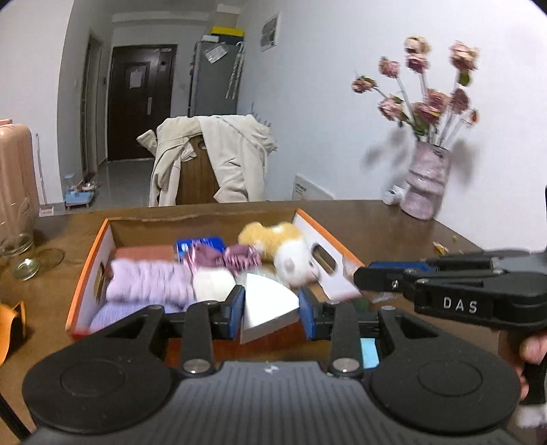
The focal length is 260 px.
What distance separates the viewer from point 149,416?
38mm

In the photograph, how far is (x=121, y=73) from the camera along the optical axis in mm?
3140

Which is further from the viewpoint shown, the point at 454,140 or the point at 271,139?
the point at 271,139

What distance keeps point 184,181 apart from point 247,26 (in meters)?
2.494

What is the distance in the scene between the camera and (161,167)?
37.13 inches

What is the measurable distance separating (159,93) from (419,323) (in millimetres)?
4642

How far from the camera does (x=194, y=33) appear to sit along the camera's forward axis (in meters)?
3.260

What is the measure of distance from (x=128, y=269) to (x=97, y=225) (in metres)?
0.276

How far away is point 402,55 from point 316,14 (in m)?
0.821

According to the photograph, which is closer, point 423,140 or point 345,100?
point 423,140

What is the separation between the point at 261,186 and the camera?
111.1 centimetres

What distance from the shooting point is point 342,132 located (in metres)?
1.166

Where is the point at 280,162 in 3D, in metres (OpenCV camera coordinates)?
(0.058, -0.484, 1.829)

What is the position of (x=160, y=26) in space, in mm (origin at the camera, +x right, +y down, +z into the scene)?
(-1876, -3405, 2967)

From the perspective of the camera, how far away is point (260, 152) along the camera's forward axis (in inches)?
42.30

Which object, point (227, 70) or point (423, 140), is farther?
point (227, 70)

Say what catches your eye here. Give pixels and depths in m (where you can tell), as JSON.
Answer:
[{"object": "purple scrunchie", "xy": [226, 258], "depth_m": 0.335}, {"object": "lilac fluffy cloth", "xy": [147, 284], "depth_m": 0.249}, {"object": "orange cardboard box", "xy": [87, 267], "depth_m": 0.223}, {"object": "beige coat", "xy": [232, 153], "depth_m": 1.053}, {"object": "glass jar", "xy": [21, 253]}, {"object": "white wedge-shaped sponge", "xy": [267, 306], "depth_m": 0.142}]

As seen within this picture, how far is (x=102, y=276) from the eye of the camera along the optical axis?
0.263m
